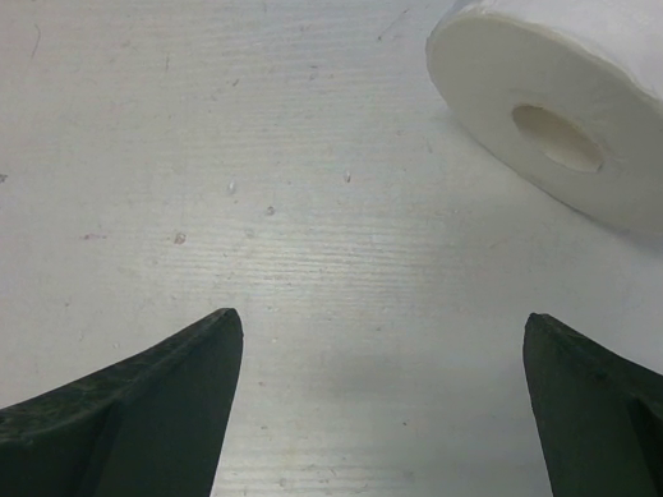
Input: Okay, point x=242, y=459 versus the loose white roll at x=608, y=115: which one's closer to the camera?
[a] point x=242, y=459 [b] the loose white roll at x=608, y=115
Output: b
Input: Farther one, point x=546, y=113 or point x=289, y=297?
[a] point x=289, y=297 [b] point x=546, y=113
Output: a
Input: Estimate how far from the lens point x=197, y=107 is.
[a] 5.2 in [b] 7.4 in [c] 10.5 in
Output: c
